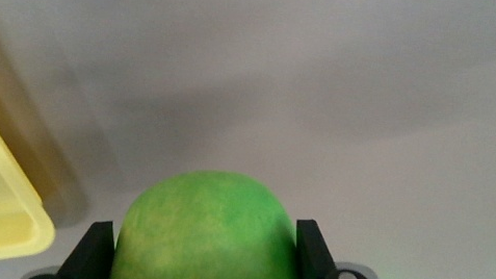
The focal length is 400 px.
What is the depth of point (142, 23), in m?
0.264
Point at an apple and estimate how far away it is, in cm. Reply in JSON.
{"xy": [204, 262], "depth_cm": 12.4}
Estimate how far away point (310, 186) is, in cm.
32.9
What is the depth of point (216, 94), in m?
0.288
